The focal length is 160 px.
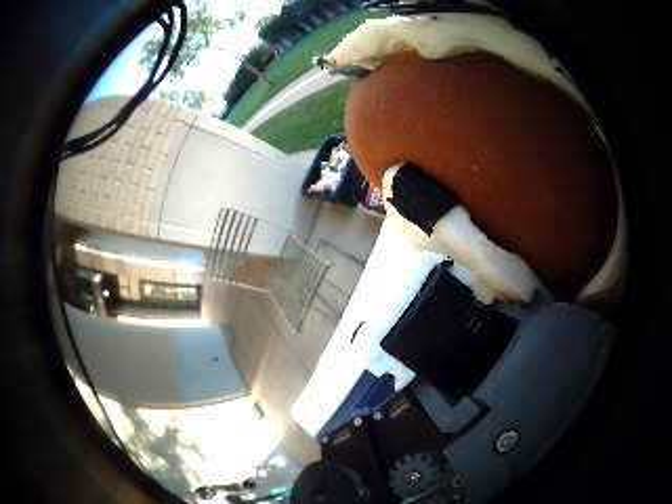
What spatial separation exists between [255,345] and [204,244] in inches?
71.99

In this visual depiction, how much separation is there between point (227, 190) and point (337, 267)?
38.43 inches

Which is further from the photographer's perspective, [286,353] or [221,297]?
[221,297]

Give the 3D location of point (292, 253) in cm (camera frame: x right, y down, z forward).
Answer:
(-24.7, 3.0, 94.2)

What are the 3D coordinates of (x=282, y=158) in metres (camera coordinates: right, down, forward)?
(-0.392, -0.682, 1.080)

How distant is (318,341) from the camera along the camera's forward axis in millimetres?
1262

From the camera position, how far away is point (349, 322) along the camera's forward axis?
24.2 cm

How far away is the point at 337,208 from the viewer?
136.5cm

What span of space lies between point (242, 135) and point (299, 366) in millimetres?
2022

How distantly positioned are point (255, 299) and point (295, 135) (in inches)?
104.50

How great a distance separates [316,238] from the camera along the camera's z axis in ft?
4.831

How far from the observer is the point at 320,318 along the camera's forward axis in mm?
1291

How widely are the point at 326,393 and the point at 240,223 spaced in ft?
3.191

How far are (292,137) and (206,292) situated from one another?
169.23 inches

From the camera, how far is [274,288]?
1.001 metres

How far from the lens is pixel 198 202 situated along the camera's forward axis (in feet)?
2.552

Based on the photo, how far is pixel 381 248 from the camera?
0.231 meters

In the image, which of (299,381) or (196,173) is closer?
(196,173)

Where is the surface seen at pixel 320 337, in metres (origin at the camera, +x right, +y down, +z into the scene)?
(-0.118, 0.765, 1.258)

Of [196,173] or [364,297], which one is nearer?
[364,297]

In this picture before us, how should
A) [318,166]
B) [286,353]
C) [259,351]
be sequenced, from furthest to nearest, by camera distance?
[259,351] → [286,353] → [318,166]

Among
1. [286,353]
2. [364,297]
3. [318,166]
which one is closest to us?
[364,297]

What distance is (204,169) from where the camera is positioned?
0.740 m
